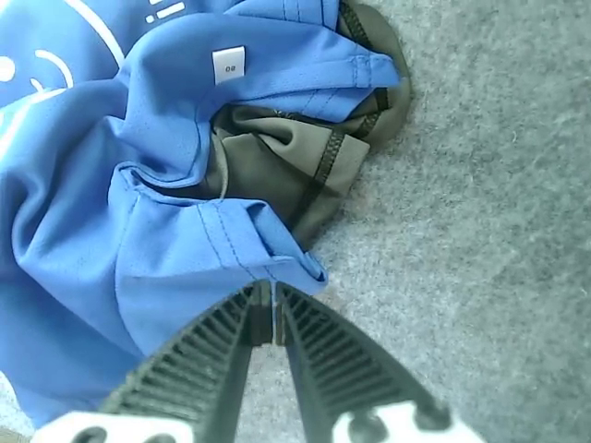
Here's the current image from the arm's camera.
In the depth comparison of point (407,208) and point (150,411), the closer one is point (150,411).
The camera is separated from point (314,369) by 9 cm.
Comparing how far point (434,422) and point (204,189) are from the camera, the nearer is point (434,422).
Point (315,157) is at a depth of 18 cm.
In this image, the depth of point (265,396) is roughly 24 cm.
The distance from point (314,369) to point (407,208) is 14 cm.
